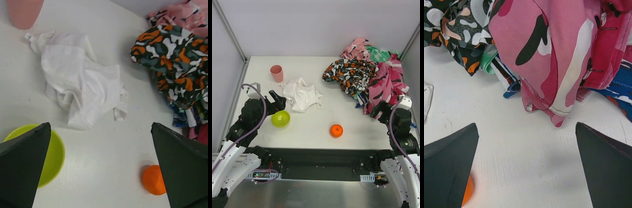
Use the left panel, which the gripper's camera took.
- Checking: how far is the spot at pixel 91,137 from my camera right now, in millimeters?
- Roughly 417 mm.
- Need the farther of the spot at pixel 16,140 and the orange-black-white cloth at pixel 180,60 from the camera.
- The orange-black-white cloth at pixel 180,60 sits farther back.
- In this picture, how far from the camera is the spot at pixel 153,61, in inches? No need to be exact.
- It's 19 in away.
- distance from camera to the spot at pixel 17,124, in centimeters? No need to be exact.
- 34 cm from the camera.
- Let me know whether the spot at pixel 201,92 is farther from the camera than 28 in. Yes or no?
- No
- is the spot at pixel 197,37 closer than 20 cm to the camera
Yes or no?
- No
